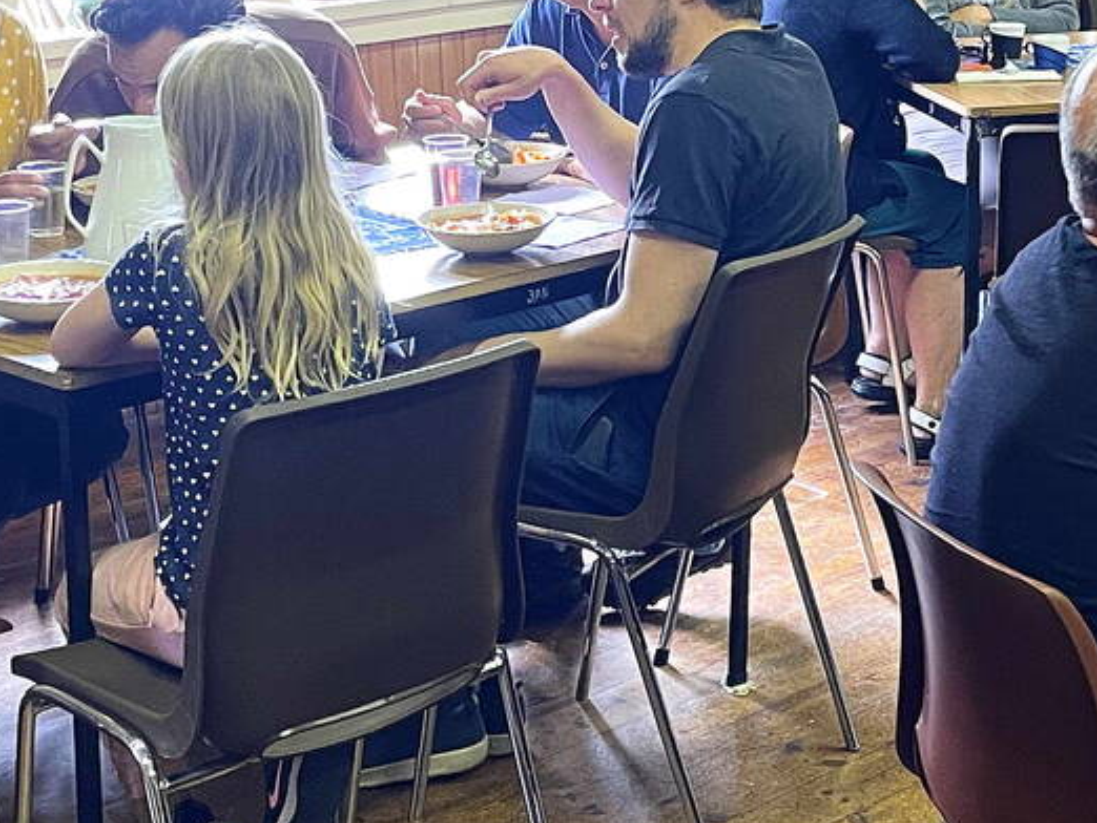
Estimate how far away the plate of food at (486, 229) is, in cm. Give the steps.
Endpoints: (422, 224), (549, 224)
Real span ≈ 18.8 cm
Apparent span = 549 - 422 = 127 px
Focal length ≈ 2290 px
Depth = focal length · real span / apparent span = 2290 · 18.8 / 127 = 339.0 cm
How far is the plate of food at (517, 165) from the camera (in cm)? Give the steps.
Endpoints: (477, 158), (569, 158)
Real span ≈ 16.1 cm
Apparent span = 569 - 477 = 92 px
Depth = focal length · real span / apparent span = 2290 · 16.1 / 92 = 400.8 cm
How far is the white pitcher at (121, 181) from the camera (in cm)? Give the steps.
Endpoints: (102, 119), (111, 265)
Real span ≈ 20.0 cm
Apparent span = √((111 - 102)² + (265 - 119)²) = 146 px
Depth = focal length · real span / apparent span = 2290 · 20.0 / 146 = 313.7 cm
